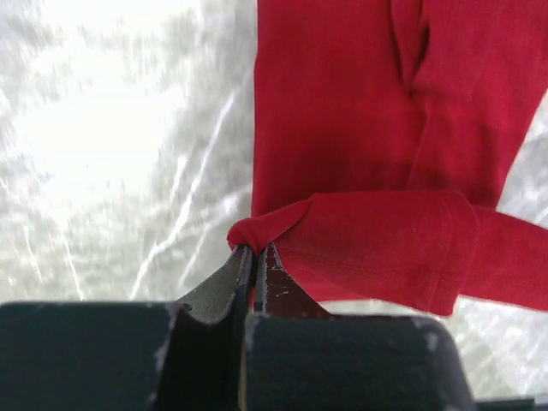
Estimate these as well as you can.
Query: Which is farther away in this picture, pixel (214, 150) or pixel (345, 236)?
[A] pixel (214, 150)
[B] pixel (345, 236)
Result: A
Query: From the camera, how far is pixel (476, 31)?
[A] 123 millimeters
[B] 201 millimeters
[C] 327 millimeters
[D] 534 millimeters
Result: B
Query: How far does pixel (248, 272) lie from the point of view of this shot?
[A] 104 millimeters
[B] 152 millimeters
Result: A
Query: Estimate how far from the lens pixel (383, 163) is.
[A] 867 millimeters
[B] 232 millimeters
[C] 449 millimeters
Result: B
Query: Let me know the depth of pixel (485, 115).
[A] 1102 millimeters
[B] 233 millimeters
[C] 107 millimeters
[D] 507 millimeters
Result: B
Query: Determine whether pixel (480, 292) is positioned at a distance of less than 98 millimeters from the camera.
[A] No
[B] Yes
Result: A
